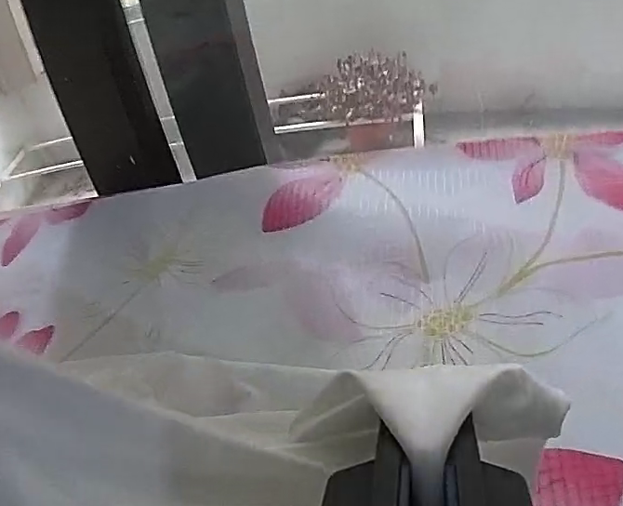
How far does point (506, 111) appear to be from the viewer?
168.0cm

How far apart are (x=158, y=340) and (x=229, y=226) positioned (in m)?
0.077

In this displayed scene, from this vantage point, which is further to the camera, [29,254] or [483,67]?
[483,67]

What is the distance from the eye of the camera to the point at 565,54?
1.530m

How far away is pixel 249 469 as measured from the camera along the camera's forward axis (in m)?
0.178

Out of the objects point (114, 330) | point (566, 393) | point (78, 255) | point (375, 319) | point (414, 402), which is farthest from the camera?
point (78, 255)

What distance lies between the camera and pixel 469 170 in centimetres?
28.7

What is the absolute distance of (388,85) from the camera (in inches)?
59.48

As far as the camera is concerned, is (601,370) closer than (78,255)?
Yes

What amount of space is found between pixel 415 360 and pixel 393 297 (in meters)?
0.035

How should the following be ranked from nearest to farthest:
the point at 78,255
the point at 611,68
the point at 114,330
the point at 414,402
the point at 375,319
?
the point at 414,402 < the point at 375,319 < the point at 114,330 < the point at 78,255 < the point at 611,68

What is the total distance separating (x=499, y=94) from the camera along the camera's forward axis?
165.1 centimetres

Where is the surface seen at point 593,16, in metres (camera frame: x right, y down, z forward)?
(0.797, -0.715, 1.438)

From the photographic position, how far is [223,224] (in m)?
0.308

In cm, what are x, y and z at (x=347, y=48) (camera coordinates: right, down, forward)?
(8.9, -60.2, 162.3)

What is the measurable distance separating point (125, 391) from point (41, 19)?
248 millimetres

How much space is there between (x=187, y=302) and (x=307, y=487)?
0.127m

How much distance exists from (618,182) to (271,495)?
217 mm

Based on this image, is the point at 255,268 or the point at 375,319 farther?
the point at 255,268

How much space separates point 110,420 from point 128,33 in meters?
0.239

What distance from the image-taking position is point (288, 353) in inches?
9.05

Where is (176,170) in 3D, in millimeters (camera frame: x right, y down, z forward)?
(-97, -58, 397)

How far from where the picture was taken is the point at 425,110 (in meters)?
1.681
